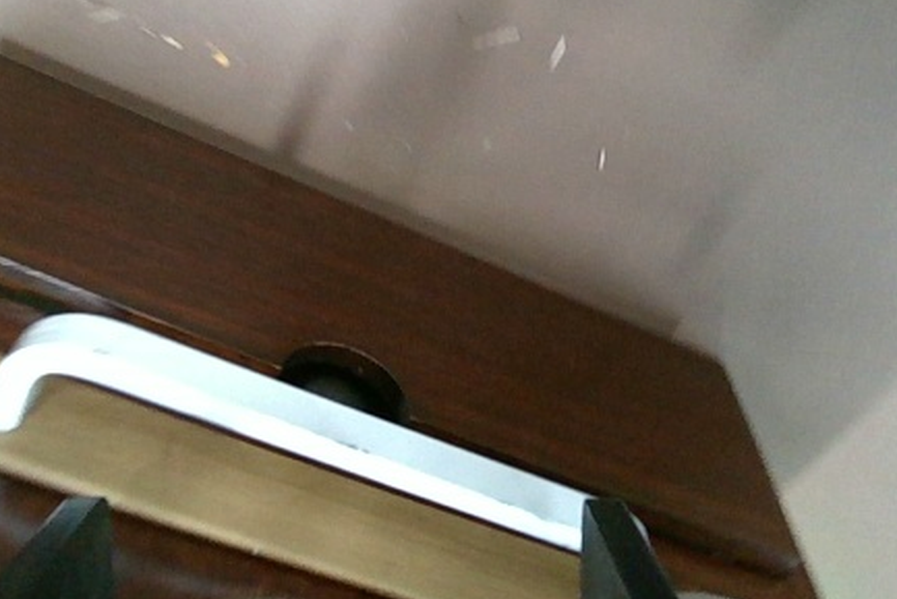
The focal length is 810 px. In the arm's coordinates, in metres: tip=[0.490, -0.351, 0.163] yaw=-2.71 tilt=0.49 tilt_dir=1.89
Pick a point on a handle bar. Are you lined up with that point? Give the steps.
Handle bar: pixel (288, 405)
Where the gripper would land: (356, 451)
Error right in the image: about -0.016 m
Error up in the image: about 0.008 m
Image right, in the arm's axes = (cos(yaw), sin(yaw)) = (cos(-2.71), sin(-2.71)) = (-0.908, -0.418)
Image up, in the arm's axes = (-sin(yaw), cos(yaw)) = (0.418, -0.908)
Move = error right * image right + error up * image up = -0.016 * (-0.908, -0.418) + 0.008 * (0.418, -0.908) = (0.018, -0.001) m
New position = tip + move = (0.490, -0.351) + (0.018, -0.001) = (0.508, -0.352) m
Length of the move = sqrt(0.018^2 + (-0.001)^2) = 0.018 m
Lined up (within 0.02 m)? 0.018 < 0.02, so yes
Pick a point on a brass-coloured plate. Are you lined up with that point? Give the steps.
Brass-coloured plate: pixel (204, 477)
Where the gripper would land: (356, 451)
Error right in the image: about -0.037 m
Error up in the image: about -0.014 m
Image right, in the arm's axes = (cos(yaw), sin(yaw)) = (cos(-2.71), sin(-2.71)) = (-0.908, -0.418)
Image up, in the arm's axes = (-sin(yaw), cos(yaw)) = (0.418, -0.908)
Move = error right * image right + error up * image up = -0.037 * (-0.908, -0.418) + (-0.014) * (0.418, -0.908) = (0.028, 0.028) m
New position = tip + move = (0.490, -0.351) + (0.028, 0.028) = (0.518, -0.323) m
Length of the move = sqrt(0.028^2 + 0.028^2) = 0.040 m
Lined up (within 0.02 m)? 0.040 >= 0.02, so no
